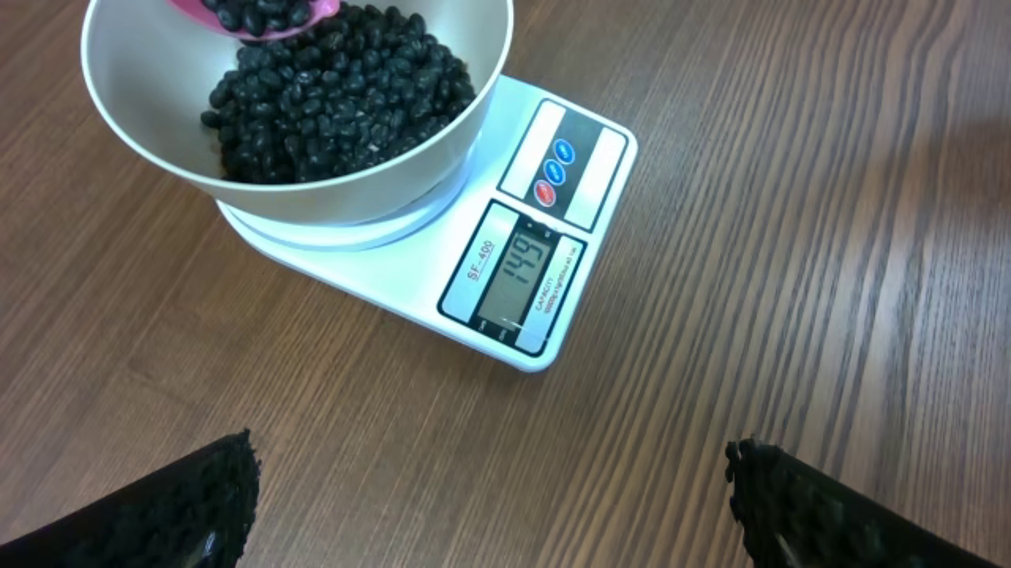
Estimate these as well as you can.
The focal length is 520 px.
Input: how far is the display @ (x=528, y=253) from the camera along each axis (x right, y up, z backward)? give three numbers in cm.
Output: [1.1, 1.7, -26.3]
